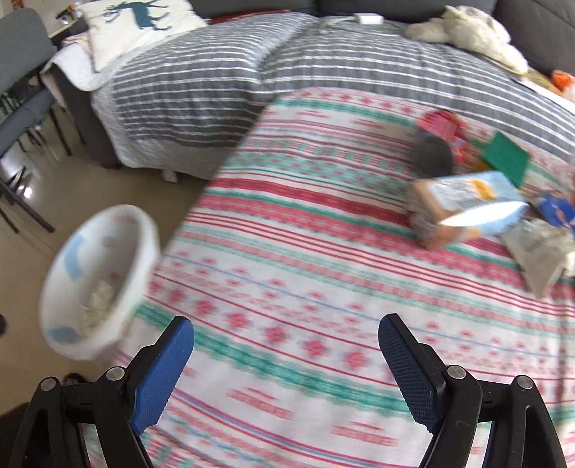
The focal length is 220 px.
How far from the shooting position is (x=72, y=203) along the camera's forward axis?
798 millimetres

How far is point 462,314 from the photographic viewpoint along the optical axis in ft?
0.492

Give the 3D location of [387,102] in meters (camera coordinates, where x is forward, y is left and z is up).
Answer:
(0.281, -0.131, 0.181)

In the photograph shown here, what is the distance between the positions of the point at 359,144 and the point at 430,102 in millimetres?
165

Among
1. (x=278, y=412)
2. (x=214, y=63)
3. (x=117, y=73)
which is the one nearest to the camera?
(x=278, y=412)

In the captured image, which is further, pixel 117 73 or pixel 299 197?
pixel 117 73

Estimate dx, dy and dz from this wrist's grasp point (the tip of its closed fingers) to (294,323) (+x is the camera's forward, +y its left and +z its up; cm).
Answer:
(3.4, -0.4, -1.8)

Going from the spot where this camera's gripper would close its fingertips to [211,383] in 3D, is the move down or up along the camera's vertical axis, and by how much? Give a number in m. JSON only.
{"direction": "down", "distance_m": 0.057}

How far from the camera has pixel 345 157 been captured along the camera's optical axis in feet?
0.784

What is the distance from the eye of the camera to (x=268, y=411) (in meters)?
0.133

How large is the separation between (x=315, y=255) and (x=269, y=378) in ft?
0.306

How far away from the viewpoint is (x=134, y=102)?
0.440 metres

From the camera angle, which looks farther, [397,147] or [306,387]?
[397,147]

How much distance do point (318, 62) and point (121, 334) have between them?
0.416 m

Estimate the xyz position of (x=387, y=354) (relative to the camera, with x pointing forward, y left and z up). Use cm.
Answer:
(9.4, -4.2, -4.7)

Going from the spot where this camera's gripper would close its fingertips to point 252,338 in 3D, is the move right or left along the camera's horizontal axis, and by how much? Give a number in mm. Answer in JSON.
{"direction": "left", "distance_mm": 24}

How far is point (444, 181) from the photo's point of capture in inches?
6.96

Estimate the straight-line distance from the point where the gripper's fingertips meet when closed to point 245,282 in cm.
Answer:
6.2

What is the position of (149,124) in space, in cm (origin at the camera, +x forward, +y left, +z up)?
(48.5, 31.9, 26.9)

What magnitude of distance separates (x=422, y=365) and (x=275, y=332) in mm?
108

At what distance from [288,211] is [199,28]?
0.690 m

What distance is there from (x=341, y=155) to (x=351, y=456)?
9.89 inches

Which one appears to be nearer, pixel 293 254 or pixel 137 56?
pixel 293 254

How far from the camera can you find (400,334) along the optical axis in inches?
3.37

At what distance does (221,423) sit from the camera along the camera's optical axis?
12.9cm

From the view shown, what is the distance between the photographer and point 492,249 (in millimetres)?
173

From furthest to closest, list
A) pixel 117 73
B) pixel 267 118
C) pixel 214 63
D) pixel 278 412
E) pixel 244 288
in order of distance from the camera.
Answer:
pixel 117 73 > pixel 214 63 > pixel 267 118 > pixel 244 288 > pixel 278 412
